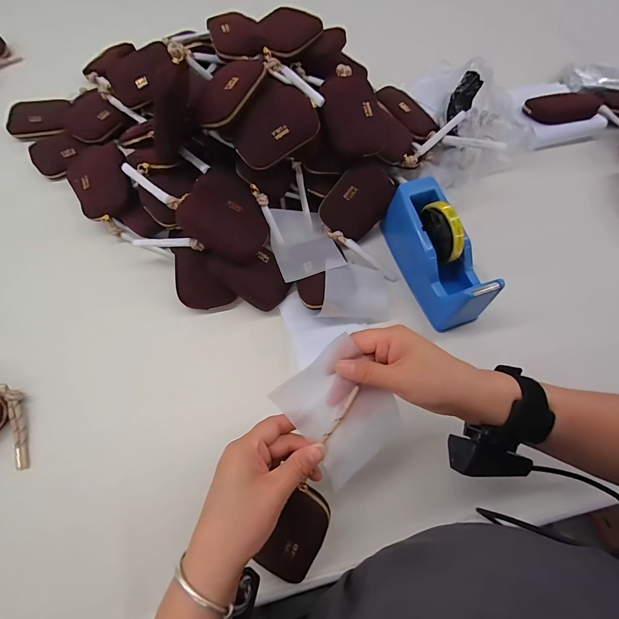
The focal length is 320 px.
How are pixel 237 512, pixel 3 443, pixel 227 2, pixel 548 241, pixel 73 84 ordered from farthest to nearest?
pixel 227 2 → pixel 73 84 → pixel 548 241 → pixel 3 443 → pixel 237 512

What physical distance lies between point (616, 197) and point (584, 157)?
98mm

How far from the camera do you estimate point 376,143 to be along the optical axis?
47.1 centimetres

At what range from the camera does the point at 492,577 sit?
0.230 m

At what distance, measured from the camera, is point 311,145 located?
1.511 feet

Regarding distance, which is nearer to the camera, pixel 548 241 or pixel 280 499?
pixel 280 499

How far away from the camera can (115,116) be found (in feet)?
1.887

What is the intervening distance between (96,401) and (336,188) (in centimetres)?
44.7

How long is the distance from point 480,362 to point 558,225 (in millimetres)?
291

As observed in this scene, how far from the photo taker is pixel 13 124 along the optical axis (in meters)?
0.597

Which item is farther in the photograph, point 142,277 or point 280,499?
point 142,277

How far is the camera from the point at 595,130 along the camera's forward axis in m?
0.612

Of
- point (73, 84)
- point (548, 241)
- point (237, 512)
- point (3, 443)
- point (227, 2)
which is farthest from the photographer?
point (227, 2)

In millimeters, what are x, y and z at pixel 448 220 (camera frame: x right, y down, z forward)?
(179, -114, 407)

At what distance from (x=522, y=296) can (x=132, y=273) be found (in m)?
0.669

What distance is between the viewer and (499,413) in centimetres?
26.1

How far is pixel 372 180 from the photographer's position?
48.2 cm

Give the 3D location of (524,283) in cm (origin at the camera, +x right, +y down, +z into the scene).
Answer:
(38.6, -4.6, 56.9)

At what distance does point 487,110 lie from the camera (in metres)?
0.579

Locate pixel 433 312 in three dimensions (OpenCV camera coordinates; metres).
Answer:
(0.176, 0.005, 0.449)

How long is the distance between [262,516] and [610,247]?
25.94 inches

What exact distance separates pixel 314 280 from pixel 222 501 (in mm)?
286

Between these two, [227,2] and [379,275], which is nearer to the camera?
[379,275]
